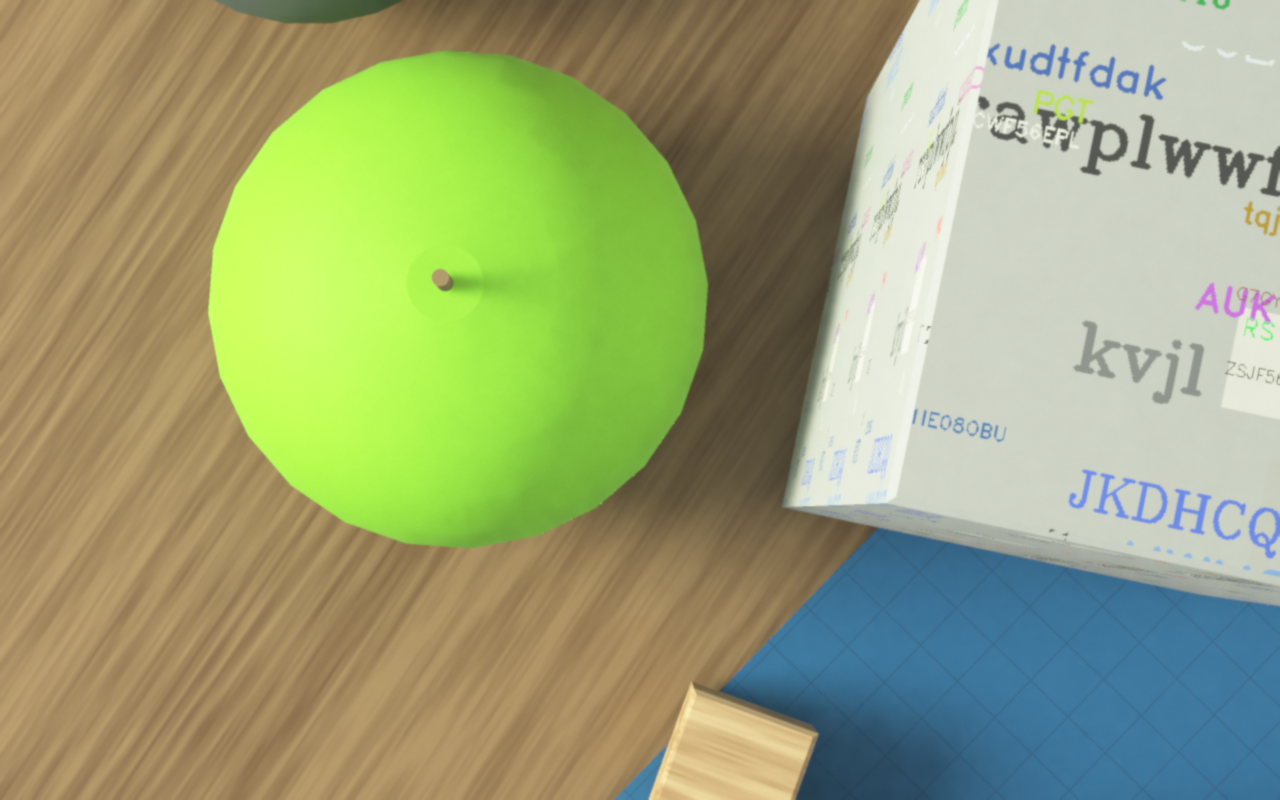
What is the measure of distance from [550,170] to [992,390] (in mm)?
160

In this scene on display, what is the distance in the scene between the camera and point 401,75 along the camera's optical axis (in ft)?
1.467

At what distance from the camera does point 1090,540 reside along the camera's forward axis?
0.935 feet

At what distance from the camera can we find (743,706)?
47.5 centimetres

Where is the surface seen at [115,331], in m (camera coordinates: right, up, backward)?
(-0.089, 0.012, -0.500)

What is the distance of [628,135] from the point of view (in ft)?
1.479

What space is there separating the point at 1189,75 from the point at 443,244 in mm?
165

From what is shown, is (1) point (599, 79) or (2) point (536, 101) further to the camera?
(1) point (599, 79)

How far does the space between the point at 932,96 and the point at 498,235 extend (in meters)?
0.106

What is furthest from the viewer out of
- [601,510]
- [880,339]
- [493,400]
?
[601,510]

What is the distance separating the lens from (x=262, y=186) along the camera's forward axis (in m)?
0.444

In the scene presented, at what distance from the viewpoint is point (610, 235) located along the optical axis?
0.436 meters

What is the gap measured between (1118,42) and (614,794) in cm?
23.9

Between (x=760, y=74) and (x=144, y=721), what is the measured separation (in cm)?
15.1

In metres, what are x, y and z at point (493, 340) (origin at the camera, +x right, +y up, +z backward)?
(-0.021, 0.009, -0.429)

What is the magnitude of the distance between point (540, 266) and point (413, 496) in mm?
40

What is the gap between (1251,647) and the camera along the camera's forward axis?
1.627ft

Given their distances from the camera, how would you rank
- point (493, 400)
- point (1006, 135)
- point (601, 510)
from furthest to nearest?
point (601, 510) → point (493, 400) → point (1006, 135)

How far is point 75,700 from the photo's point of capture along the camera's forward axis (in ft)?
1.634

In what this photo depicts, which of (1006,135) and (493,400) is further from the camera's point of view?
(493,400)

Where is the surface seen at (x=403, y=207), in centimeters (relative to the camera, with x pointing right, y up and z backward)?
(-3.4, 2.8, -43.1)

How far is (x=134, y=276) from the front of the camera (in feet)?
1.643

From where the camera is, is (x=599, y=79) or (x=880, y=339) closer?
(x=880, y=339)
